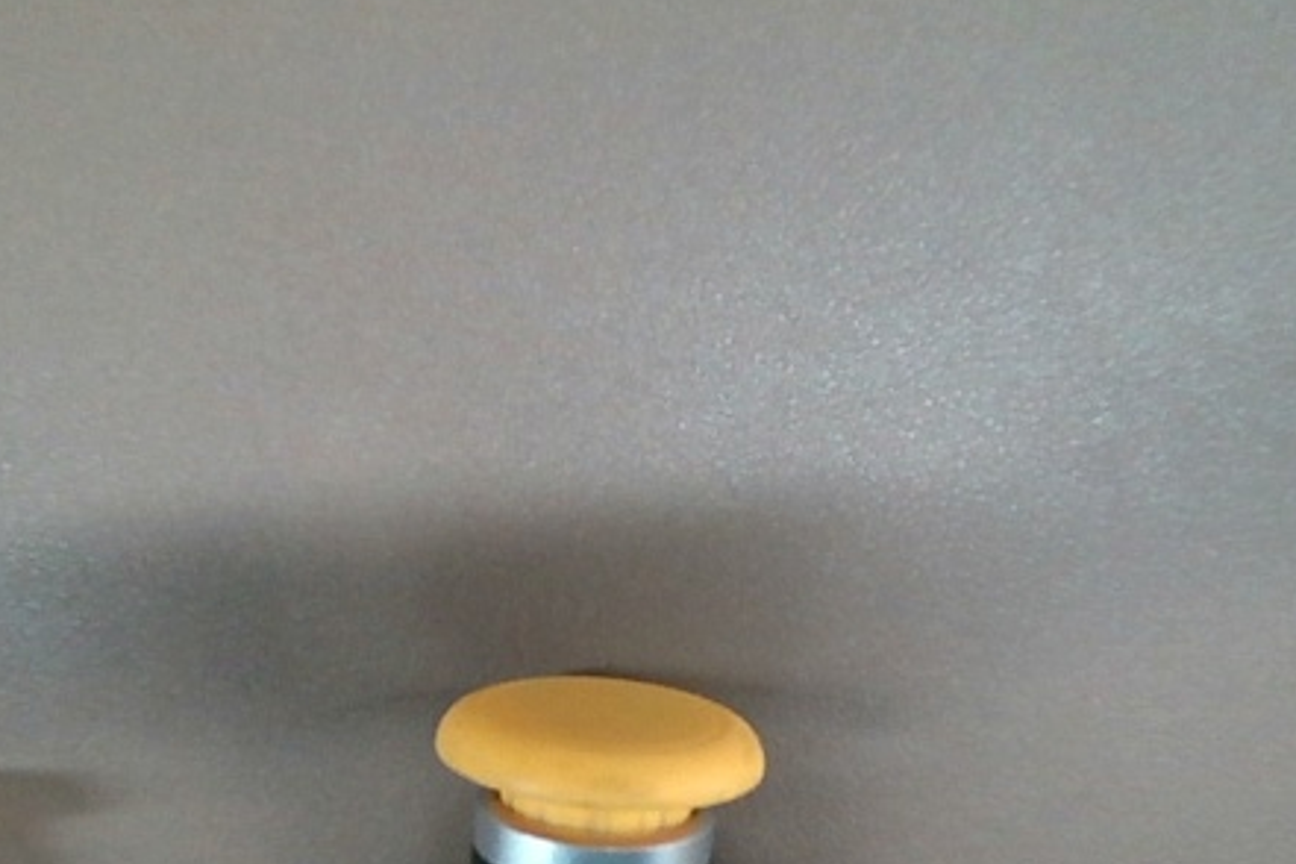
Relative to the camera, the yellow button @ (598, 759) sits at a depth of 133 mm.
